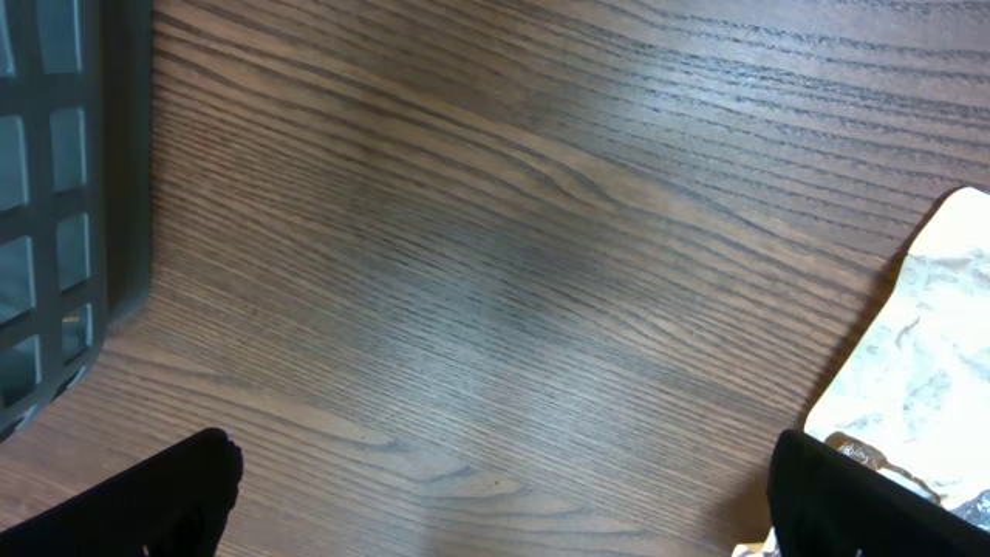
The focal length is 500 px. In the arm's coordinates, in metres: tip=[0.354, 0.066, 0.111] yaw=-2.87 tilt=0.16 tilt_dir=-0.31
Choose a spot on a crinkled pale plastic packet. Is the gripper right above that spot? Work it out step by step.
Crinkled pale plastic packet: at (905, 399)
Going straight down, the gripper lands at: (532, 262)
Gap right in the picture ~ 0.146 m
Gap up in the picture ~ -0.045 m
Picture right, in the arm's axes = (cos(yaw), sin(yaw)) = (cos(-2.87), sin(-2.87)) = (-0.963, -0.268)
Picture up, in the arm's axes = (-sin(yaw), cos(yaw)) = (0.268, -0.963)
Move = gap right * picture right + gap up * picture up = 0.146 * (-0.963, -0.268) + (-0.045) * (0.268, -0.963) = (-0.153, 0.004) m
Target = tip + move = (0.354, 0.066) + (-0.153, 0.004) = (0.201, 0.070) m
Length of the move = sqrt((-0.153)**2 + 0.004**2) = 0.153 m
Lined up (within 0.02 m)? 0.153 >= 0.02, so no
